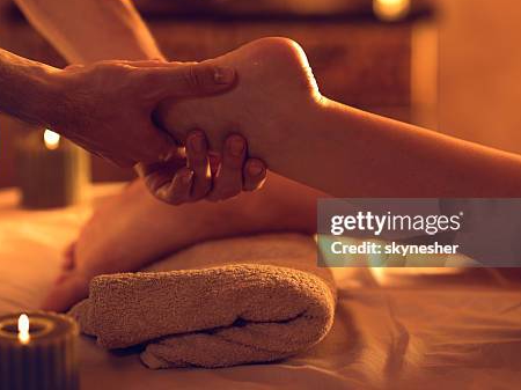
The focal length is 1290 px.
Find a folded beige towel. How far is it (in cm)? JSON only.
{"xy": [217, 303], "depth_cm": 86.7}
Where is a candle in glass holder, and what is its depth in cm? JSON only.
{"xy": [51, 170], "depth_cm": 127.0}
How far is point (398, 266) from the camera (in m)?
1.100
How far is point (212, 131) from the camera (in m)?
1.016
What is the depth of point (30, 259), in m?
1.117
